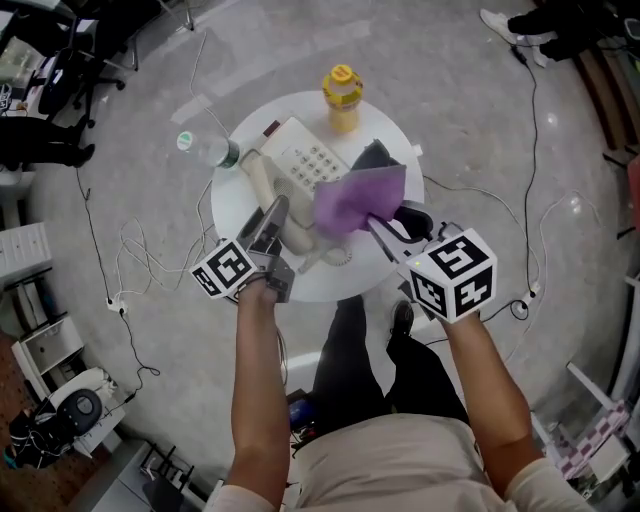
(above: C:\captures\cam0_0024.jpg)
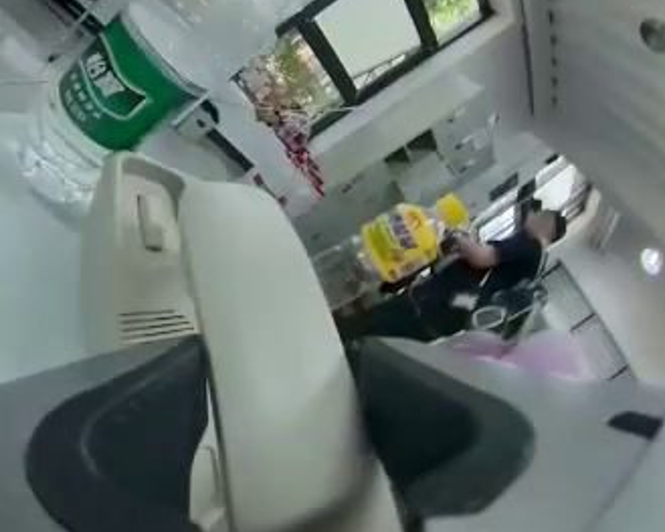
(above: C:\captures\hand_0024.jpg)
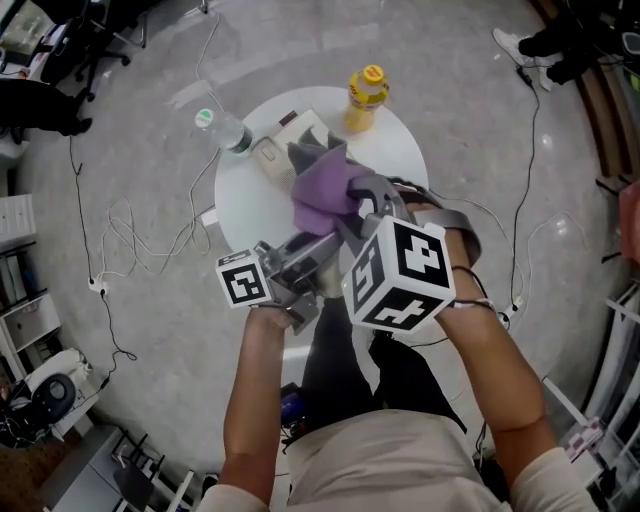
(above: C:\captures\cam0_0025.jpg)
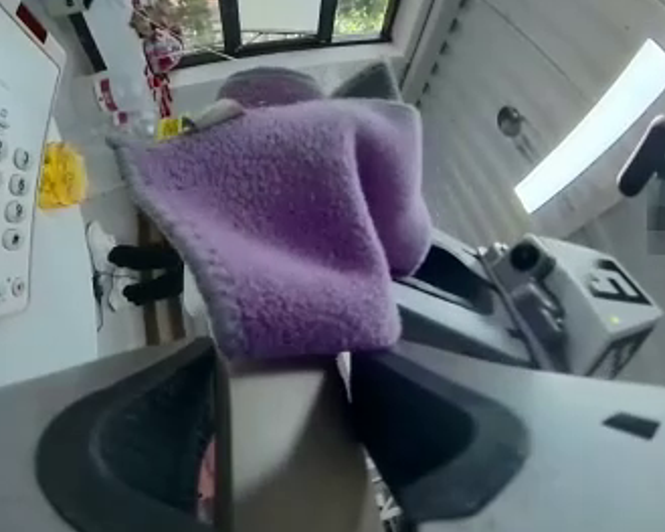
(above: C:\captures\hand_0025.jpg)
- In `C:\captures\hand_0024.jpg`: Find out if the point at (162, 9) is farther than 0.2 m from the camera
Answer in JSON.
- {"value": false}
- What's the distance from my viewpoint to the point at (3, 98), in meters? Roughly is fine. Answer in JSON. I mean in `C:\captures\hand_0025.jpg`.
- {"value_m": 0.1}
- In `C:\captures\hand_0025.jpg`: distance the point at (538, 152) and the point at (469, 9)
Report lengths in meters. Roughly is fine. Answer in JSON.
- {"value_m": 1.3}
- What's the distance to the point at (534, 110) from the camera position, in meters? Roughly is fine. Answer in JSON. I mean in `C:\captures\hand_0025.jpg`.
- {"value_m": 1.8}
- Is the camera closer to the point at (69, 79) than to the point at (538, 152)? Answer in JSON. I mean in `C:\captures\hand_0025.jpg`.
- {"value": true}
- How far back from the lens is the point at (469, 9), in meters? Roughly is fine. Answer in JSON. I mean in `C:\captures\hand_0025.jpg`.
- {"value_m": 1.8}
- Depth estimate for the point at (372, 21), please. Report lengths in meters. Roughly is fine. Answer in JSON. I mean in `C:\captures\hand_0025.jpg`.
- {"value_m": 2.2}
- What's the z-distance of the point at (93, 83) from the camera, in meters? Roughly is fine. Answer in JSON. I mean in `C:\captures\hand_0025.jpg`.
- {"value_m": 1.2}
